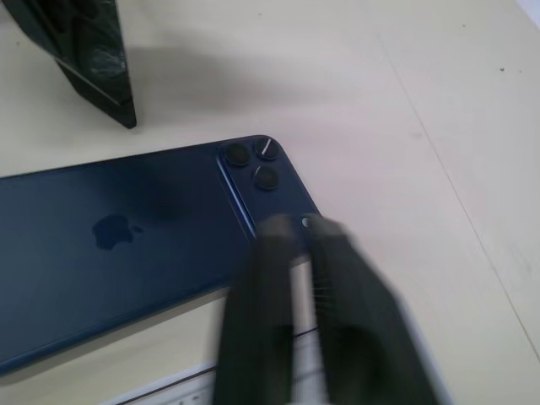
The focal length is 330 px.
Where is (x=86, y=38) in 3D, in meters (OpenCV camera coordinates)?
(-0.066, -0.061, 0.122)

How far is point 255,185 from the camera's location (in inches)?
6.66

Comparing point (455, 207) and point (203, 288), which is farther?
point (455, 207)

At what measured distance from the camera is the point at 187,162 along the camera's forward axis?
0.539 feet

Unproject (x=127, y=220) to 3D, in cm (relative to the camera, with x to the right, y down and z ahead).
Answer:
(-5.8, 0.8, 14.1)

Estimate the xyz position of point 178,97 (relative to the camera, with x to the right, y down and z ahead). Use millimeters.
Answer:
(-50, -61, 192)

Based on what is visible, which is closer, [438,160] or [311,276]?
[311,276]

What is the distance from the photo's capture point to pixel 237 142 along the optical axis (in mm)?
178

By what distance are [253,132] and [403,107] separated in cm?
13.7

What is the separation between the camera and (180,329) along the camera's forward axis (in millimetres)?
130

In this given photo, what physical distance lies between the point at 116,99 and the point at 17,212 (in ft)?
0.20

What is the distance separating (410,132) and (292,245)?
20.2cm

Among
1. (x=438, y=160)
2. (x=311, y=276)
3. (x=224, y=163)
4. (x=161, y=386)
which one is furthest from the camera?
(x=438, y=160)

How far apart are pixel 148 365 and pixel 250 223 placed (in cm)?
7.3

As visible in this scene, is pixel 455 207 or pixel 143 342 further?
pixel 455 207

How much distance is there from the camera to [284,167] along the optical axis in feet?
0.59

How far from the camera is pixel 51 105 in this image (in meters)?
0.17

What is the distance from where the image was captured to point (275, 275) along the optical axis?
0.07m

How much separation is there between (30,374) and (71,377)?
0.01 meters

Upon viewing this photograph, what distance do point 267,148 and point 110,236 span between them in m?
0.09

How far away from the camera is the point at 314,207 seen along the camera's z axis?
175 mm

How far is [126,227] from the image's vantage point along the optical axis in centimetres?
13.9

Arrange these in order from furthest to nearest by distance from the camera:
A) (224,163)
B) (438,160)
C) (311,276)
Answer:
(438,160)
(224,163)
(311,276)
